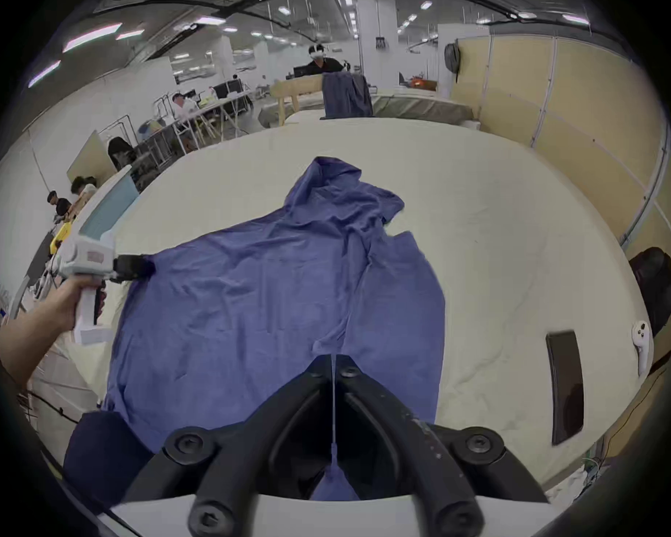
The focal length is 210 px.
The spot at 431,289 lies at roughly 248 mm from the camera.
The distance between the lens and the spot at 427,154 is 491 mm.
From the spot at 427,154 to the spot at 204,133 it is 4688 mm.
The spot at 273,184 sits 455 mm from the camera.
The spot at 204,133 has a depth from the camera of 3131 mm.
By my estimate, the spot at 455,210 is 340 mm from the camera.
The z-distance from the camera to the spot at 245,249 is 325 mm.
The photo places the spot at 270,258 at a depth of 307 mm.
